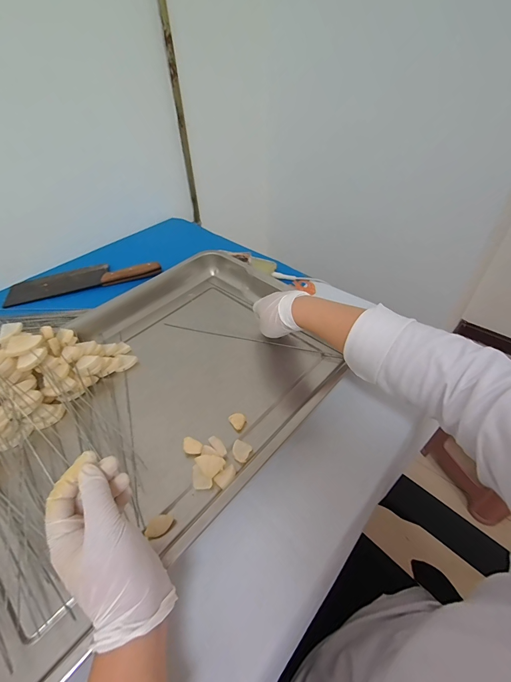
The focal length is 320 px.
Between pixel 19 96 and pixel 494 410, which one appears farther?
pixel 19 96

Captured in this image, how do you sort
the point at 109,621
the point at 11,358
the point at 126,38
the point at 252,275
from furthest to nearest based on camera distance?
the point at 126,38 > the point at 252,275 > the point at 11,358 > the point at 109,621

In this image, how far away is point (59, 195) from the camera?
0.763 m

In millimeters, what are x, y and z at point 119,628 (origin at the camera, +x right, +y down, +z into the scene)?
(-93, 196, 219)

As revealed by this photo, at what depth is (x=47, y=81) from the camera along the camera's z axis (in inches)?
26.08

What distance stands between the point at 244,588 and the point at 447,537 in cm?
29.3

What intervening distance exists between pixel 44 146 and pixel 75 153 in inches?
2.35

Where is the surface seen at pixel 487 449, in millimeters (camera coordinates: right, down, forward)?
(207, 97, 288)

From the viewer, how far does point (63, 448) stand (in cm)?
42.7

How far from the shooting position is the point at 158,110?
2.605ft

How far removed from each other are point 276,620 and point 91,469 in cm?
23.2

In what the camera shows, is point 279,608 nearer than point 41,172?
Yes

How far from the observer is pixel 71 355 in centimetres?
47.4

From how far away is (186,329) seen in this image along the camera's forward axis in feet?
1.910

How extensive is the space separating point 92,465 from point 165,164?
0.826 meters

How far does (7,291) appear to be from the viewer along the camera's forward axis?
0.700 m

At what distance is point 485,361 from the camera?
0.319 metres

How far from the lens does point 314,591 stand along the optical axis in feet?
1.078

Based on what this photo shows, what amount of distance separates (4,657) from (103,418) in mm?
246

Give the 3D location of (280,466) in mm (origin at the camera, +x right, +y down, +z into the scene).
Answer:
(30, 151, 388)

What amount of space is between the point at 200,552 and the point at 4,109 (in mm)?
885

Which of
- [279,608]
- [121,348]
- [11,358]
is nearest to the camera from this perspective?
[279,608]

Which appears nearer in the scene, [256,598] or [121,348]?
[256,598]
